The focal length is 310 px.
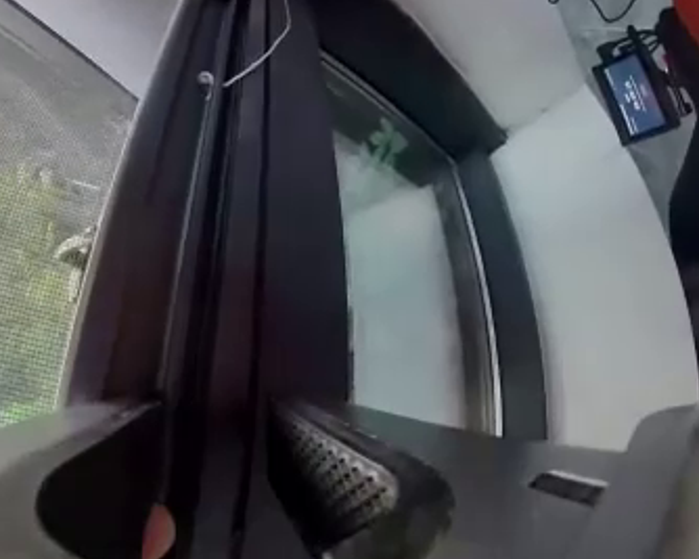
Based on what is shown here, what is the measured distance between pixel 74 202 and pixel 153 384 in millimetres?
458

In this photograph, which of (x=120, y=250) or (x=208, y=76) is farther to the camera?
(x=208, y=76)

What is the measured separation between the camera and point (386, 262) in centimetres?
74.2

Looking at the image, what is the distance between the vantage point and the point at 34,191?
0.285 metres

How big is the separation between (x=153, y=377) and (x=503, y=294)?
0.703 metres

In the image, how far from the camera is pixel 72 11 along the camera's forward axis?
255 millimetres

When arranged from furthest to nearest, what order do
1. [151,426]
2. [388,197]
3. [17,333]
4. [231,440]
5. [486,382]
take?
[388,197]
[486,382]
[17,333]
[231,440]
[151,426]

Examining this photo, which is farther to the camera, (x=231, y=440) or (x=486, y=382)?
(x=486, y=382)

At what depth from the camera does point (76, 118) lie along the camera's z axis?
0.348 meters

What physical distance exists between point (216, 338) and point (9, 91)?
53.5 cm

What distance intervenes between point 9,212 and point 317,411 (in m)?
0.473

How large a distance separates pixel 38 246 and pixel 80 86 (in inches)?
12.11

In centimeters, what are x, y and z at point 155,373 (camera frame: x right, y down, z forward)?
(-6.0, 3.3, 9.0)

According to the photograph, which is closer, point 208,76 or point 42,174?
point 208,76

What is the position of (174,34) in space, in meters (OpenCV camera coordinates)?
(-0.076, -0.122, 0.112)

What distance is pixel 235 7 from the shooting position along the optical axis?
14.9 centimetres

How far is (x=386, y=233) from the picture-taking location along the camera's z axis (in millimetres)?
770

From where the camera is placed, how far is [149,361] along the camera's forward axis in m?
0.089

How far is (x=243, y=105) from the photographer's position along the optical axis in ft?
0.417

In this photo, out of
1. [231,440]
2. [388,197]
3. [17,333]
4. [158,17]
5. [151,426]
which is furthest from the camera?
[388,197]

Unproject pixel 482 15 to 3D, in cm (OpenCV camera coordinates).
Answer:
(27.2, -43.8, 47.4)

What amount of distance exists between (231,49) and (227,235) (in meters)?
0.106

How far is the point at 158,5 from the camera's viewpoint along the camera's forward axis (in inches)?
12.52
